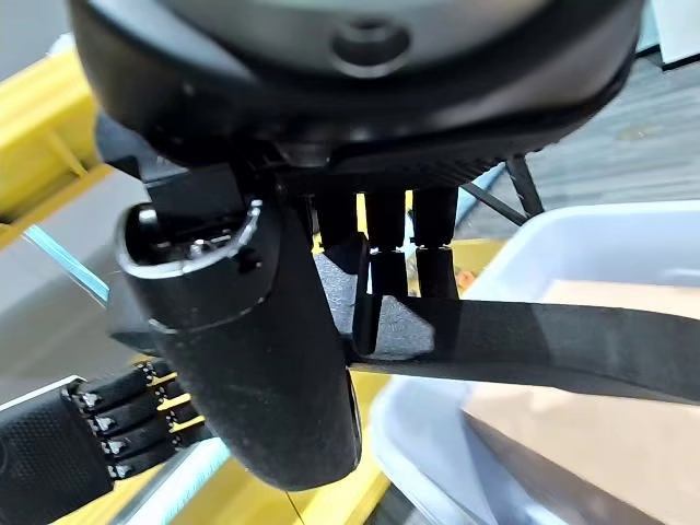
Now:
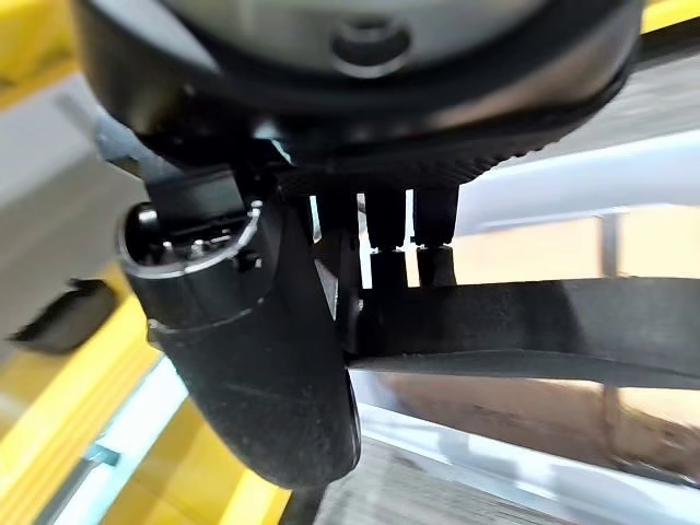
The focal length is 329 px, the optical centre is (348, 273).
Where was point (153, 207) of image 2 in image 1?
on the gripper
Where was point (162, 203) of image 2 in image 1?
on the gripper
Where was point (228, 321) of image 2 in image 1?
on the gripper
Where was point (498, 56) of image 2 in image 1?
on the gripper
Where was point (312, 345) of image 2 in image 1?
on the gripper
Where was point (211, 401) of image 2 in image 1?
on the gripper
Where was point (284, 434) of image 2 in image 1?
on the gripper
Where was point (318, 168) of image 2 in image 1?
on the gripper
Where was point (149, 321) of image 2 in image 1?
on the gripper
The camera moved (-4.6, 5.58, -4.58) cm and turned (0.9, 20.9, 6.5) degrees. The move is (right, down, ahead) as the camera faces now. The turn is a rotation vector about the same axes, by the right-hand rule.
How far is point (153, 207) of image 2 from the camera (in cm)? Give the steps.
In image 1: it moves with the camera, so can't triangulate
Depth by eye: about 6.1 cm
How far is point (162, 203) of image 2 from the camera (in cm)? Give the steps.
In image 1: it moves with the camera, so can't triangulate
Depth by eye: about 6.0 cm
